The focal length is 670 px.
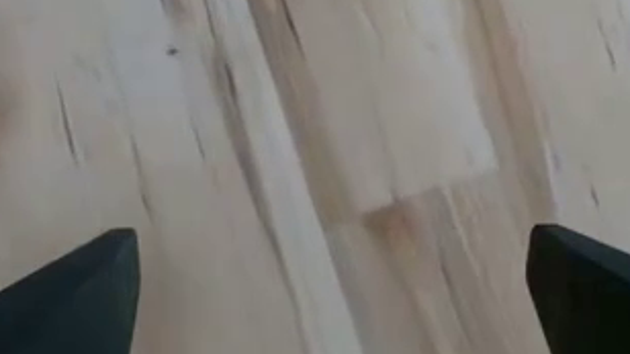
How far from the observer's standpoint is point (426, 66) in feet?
0.507

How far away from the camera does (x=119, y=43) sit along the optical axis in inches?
5.65

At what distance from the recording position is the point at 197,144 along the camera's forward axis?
145 mm

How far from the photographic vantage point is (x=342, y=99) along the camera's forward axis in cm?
15.1

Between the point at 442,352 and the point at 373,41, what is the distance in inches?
2.85

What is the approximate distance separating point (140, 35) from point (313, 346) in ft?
0.258

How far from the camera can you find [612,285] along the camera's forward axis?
0.086 meters

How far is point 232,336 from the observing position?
0.145 meters

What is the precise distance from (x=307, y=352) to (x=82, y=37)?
0.085 meters

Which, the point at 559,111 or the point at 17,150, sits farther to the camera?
the point at 559,111

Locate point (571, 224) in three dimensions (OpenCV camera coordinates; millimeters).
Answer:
(60, 11, 159)

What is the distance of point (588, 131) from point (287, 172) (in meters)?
0.073

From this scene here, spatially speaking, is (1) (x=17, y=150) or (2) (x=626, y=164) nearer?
(1) (x=17, y=150)

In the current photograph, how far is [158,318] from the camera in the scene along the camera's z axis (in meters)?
0.143

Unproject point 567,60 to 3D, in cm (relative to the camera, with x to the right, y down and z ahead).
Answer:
(6.1, -2.8, 16.0)

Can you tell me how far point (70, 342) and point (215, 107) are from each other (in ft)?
0.254

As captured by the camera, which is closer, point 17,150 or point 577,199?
point 17,150

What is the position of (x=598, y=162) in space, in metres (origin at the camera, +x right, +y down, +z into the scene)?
(0.067, -0.004, 0.161)

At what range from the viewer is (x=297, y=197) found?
14.9 centimetres

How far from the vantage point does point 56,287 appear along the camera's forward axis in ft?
0.262
